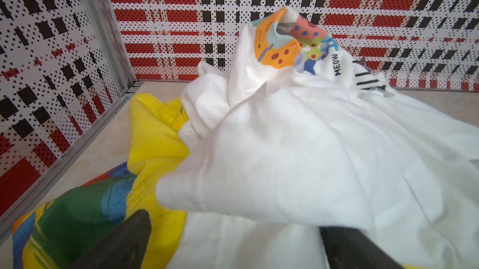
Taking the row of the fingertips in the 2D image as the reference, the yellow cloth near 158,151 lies above it.
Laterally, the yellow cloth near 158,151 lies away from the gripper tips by 70 mm to the left.
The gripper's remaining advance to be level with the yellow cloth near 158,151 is 77 mm.
